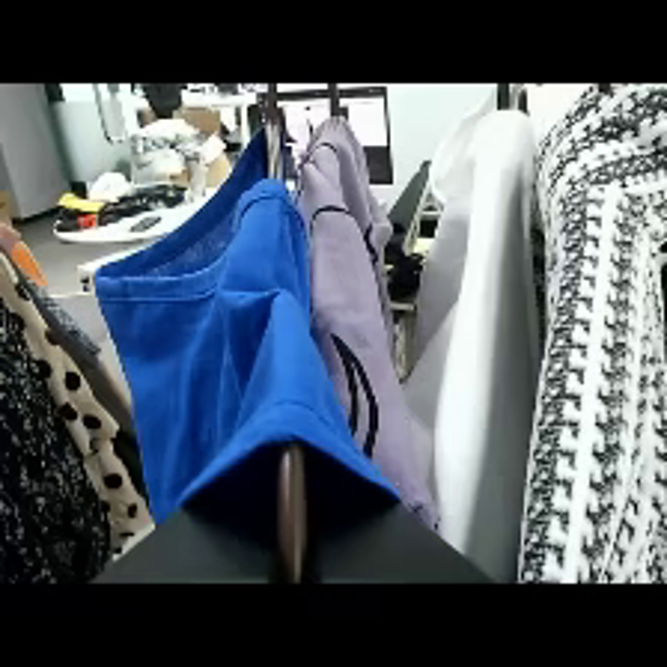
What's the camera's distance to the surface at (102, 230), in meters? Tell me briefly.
From the viewpoint of this photo, the surface at (102, 230) is 2.74 metres away.
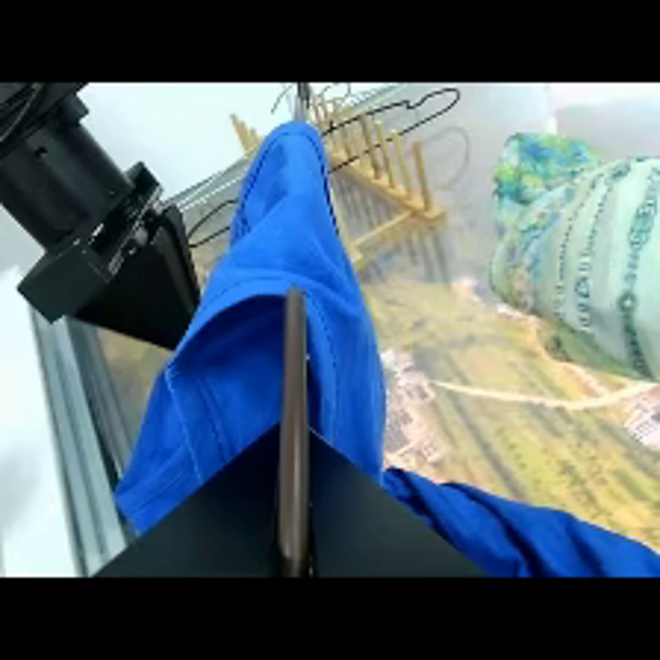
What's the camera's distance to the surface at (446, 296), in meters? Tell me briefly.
From the viewpoint of this photo, the surface at (446, 296) is 0.67 metres away.
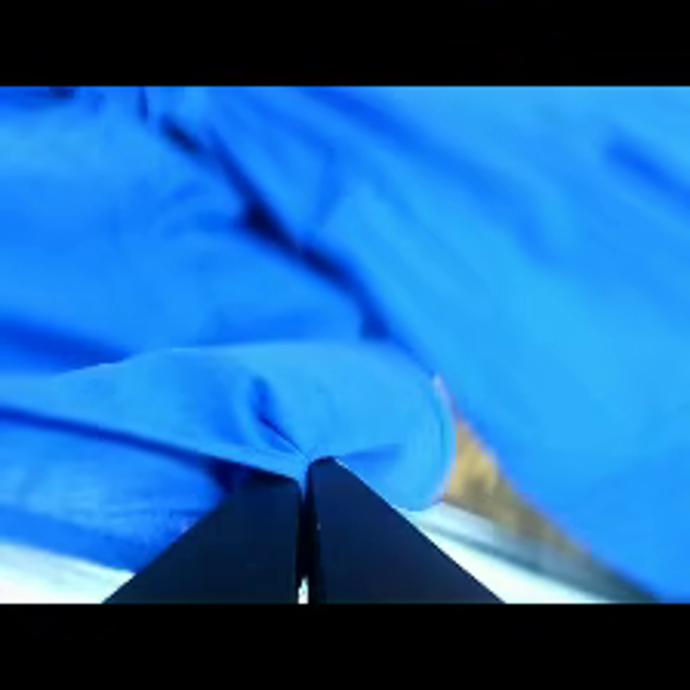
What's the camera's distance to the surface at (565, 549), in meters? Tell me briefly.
From the viewpoint of this photo, the surface at (565, 549) is 0.51 metres away.
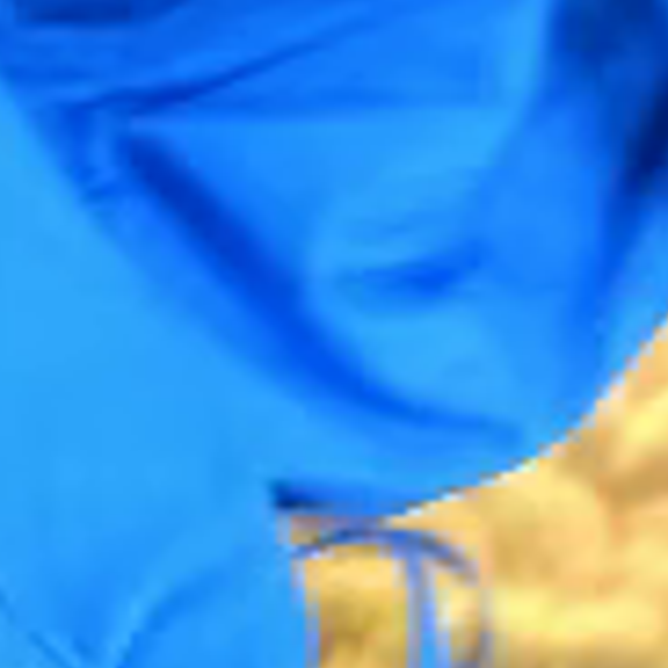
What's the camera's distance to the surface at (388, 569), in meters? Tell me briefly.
From the viewpoint of this photo, the surface at (388, 569) is 0.38 metres away.
